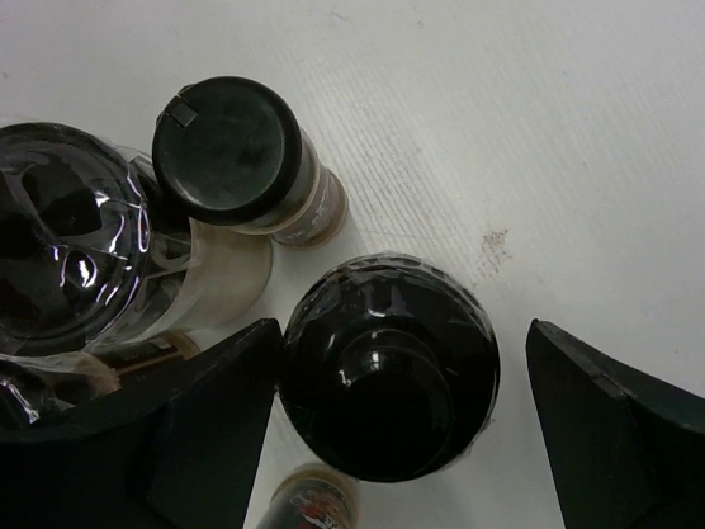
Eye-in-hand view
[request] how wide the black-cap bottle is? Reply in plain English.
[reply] 5.6 centimeters or so.
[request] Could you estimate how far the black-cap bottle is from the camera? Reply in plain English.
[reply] Its depth is about 9.4 centimeters.
